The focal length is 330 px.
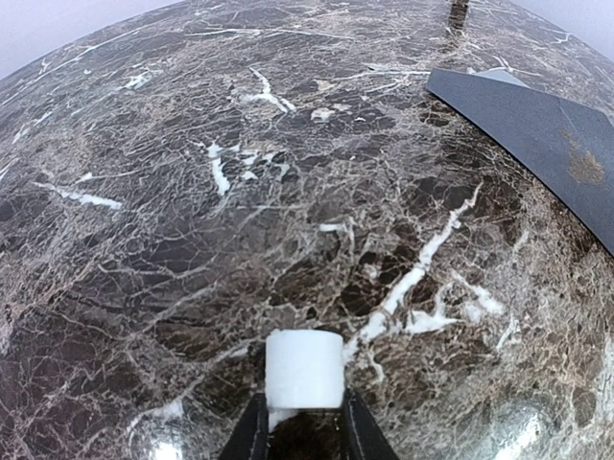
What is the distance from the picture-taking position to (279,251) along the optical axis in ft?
0.433

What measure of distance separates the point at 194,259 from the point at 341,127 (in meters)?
0.107

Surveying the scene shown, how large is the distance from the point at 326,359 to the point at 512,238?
109 millimetres

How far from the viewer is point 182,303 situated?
0.119 m

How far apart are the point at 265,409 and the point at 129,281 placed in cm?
8.0

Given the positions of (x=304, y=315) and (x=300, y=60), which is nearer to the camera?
(x=304, y=315)

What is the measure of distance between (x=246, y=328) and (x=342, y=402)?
0.045 meters

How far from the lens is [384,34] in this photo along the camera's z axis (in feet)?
0.882

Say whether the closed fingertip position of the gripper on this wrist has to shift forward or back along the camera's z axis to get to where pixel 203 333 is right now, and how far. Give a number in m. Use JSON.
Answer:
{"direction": "forward", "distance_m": 0.020}

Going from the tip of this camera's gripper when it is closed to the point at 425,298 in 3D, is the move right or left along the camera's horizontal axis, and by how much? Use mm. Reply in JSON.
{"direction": "right", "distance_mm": 46}

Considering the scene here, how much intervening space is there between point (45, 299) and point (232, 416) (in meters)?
0.101

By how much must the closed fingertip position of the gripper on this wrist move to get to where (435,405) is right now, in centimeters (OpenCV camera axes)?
(4.4, 0.5, 0.2)

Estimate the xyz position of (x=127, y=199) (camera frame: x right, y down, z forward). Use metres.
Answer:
(-0.087, -0.016, 0.150)

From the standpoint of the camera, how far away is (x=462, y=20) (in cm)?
32.2

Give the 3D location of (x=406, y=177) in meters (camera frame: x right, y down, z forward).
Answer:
(0.053, -0.026, 0.155)

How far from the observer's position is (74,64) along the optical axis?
27.3cm

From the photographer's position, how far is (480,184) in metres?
0.153

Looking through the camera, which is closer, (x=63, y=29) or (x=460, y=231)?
(x=460, y=231)

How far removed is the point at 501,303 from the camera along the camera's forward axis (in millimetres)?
115

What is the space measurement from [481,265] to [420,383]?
5.8cm

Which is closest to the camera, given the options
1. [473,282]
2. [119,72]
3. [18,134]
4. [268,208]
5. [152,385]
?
[152,385]

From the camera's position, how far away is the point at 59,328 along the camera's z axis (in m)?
0.110

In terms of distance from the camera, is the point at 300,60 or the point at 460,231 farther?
the point at 300,60

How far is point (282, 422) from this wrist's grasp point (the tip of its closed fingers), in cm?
1.1

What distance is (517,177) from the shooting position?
0.513 ft

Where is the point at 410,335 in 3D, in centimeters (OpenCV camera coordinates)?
(4.0, 3.8, 11.0)

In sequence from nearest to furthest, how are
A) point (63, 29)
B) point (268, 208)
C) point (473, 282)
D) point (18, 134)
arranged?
1. point (473, 282)
2. point (268, 208)
3. point (18, 134)
4. point (63, 29)
